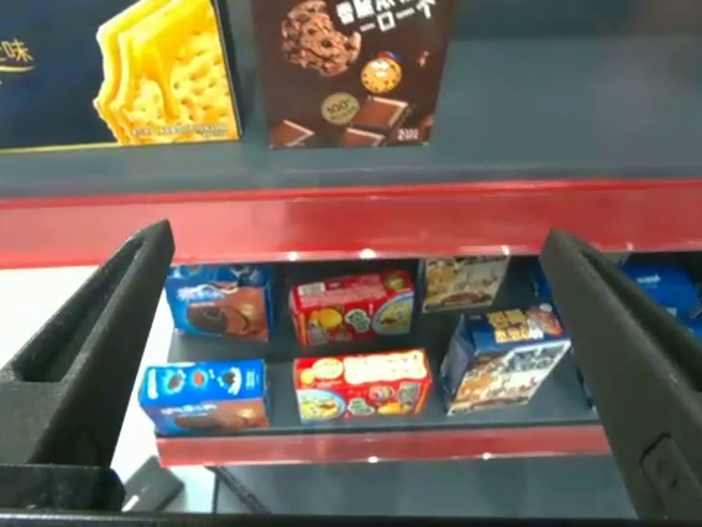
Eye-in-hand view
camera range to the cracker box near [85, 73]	233mm.
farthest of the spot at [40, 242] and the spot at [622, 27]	The spot at [622, 27].
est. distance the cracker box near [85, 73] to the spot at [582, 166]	264mm.
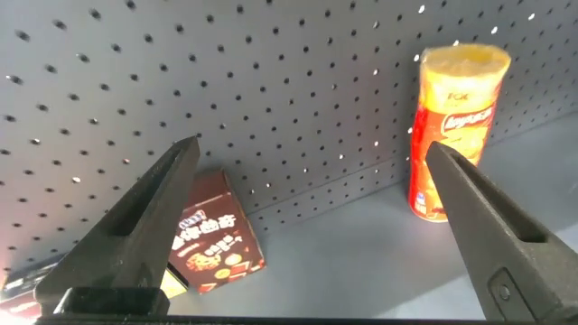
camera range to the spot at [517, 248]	77mm.
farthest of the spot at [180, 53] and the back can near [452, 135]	The back can near [452, 135].
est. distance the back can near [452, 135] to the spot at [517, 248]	250mm.
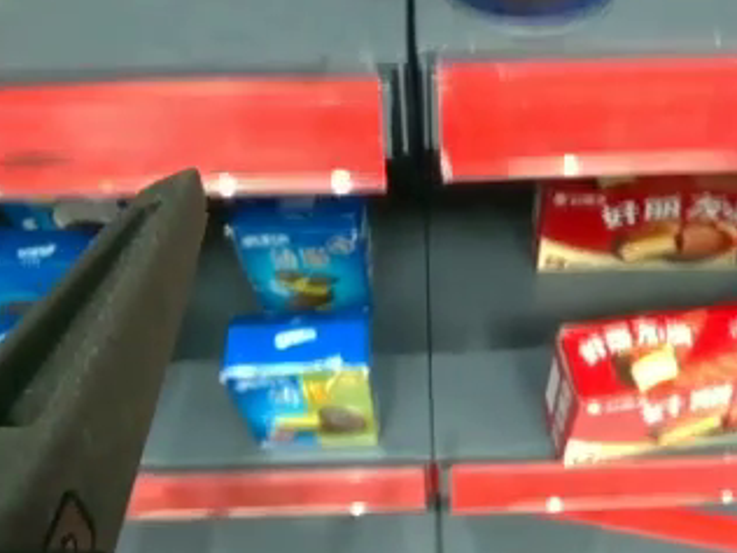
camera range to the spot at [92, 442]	88mm.
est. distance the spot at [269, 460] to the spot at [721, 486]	353mm.
